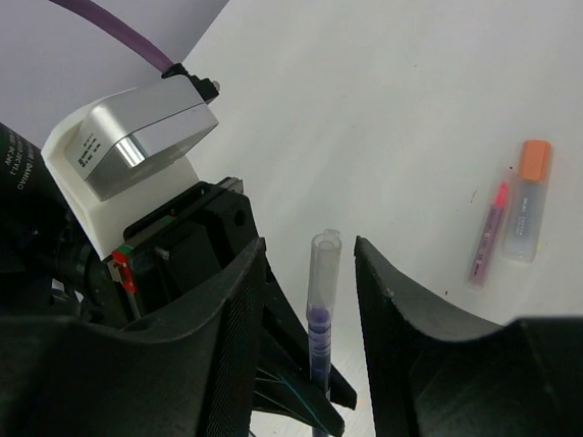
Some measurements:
Input: Give the distance from the end effector fingertips to the slim purple pen at (489,235).
Output: 26.3 cm
Input: Side offset from my fingertips to the orange-capped marker at (530,187)?
Output: Right by 19.8 cm
Input: For the next grasp on the orange-ended stubby cap at (536,151), shift left or shift right?
Output: Right
